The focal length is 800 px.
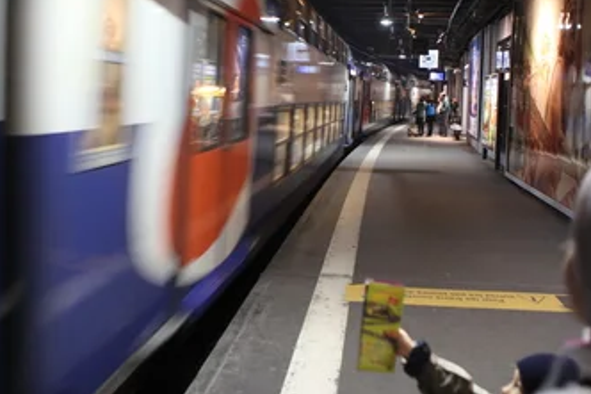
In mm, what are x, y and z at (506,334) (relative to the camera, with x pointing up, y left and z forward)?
(-947, -1463, 5752)

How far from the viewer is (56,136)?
108 inches

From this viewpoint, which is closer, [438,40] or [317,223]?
[317,223]

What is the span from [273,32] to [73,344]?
16.7 ft

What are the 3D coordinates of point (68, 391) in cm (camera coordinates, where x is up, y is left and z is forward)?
(-74, 86, 305)

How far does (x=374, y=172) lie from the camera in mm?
16815

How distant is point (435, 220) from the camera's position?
10600mm

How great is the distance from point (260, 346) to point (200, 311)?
47 centimetres

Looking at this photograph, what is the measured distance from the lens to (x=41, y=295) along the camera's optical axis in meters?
2.75

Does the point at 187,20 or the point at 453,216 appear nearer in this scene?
the point at 187,20

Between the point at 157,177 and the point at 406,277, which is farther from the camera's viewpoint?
the point at 406,277

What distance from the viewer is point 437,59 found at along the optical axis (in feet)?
122

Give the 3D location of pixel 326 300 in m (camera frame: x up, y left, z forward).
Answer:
(-0.82, -0.24, 6.46)

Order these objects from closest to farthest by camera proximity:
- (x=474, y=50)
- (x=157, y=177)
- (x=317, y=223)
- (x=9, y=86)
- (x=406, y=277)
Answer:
1. (x=9, y=86)
2. (x=157, y=177)
3. (x=406, y=277)
4. (x=317, y=223)
5. (x=474, y=50)

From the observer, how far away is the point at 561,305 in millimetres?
6595

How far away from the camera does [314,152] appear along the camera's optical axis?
1217cm

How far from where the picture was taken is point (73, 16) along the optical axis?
2836 millimetres

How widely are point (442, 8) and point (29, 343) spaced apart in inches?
880

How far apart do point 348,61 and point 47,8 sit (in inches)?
624

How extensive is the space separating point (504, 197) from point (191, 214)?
9.40 metres

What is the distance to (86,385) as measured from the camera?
128 inches

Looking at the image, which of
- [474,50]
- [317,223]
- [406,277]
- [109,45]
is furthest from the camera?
[474,50]

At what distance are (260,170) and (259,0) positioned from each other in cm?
151
